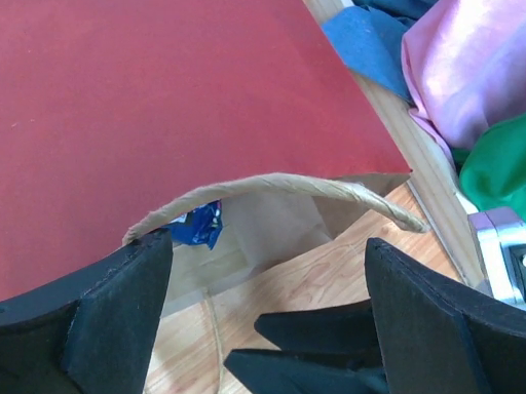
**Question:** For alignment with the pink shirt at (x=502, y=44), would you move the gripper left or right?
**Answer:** right

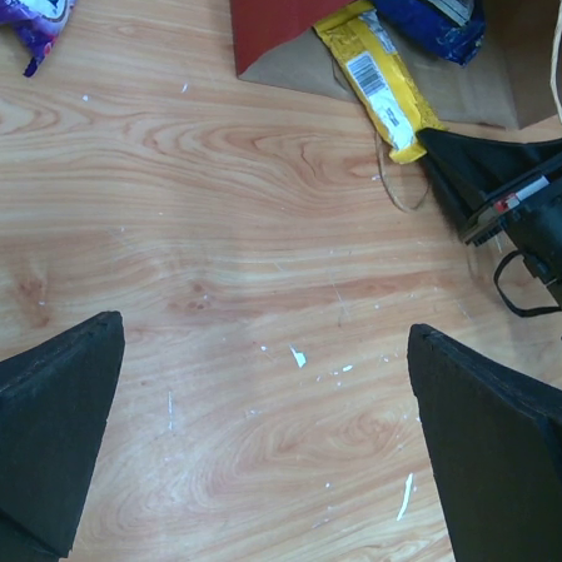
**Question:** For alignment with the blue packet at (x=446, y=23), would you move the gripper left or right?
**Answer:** right

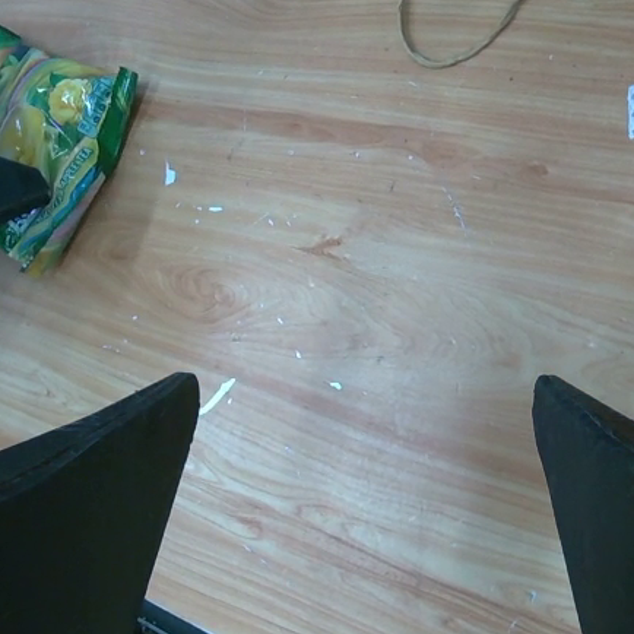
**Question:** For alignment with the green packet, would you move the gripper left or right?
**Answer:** left

